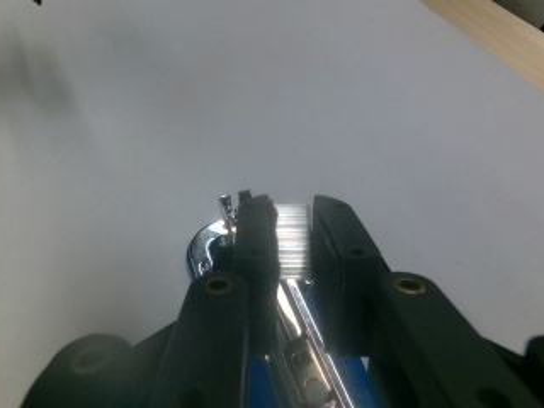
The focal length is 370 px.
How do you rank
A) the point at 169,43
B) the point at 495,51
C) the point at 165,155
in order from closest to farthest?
the point at 165,155
the point at 169,43
the point at 495,51

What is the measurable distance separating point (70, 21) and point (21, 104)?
109mm

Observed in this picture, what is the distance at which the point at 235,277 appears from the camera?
72mm

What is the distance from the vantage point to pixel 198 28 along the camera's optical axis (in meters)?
0.31

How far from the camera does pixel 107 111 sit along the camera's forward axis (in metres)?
0.25

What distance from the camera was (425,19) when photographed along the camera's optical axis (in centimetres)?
31.9

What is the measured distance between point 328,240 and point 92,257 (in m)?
0.15

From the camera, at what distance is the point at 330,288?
0.08 metres

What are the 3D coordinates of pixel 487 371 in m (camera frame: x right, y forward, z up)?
(0.029, 0.051, -0.023)

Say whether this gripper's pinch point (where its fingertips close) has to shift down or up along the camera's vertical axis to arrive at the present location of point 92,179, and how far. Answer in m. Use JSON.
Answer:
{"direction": "up", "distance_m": 0.021}

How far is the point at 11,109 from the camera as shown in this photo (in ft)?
0.82

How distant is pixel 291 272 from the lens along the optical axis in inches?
3.64

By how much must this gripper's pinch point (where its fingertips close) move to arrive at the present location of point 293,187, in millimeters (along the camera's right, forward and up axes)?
(8, 102, 16)

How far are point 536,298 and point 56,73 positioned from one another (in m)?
0.34

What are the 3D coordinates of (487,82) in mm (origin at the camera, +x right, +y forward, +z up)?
(155, 271, 88)

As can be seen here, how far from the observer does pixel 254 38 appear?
0.989 ft

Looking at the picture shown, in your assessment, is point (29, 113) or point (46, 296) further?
point (29, 113)

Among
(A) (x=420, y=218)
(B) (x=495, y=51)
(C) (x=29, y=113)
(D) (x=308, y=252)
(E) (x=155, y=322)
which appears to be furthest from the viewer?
(B) (x=495, y=51)

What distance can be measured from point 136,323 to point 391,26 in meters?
0.30

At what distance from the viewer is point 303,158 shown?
22.7 centimetres

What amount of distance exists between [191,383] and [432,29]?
13.48 inches

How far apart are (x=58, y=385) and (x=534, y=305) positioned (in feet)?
0.66

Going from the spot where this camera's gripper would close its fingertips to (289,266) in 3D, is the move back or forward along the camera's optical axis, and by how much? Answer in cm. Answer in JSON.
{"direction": "back", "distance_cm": 2.0}

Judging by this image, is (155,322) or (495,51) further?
(495,51)

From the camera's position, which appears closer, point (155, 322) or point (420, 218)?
point (155, 322)

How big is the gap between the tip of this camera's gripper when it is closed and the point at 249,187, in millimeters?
104

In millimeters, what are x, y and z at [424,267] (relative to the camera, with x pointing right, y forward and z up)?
(76, 187, -32)
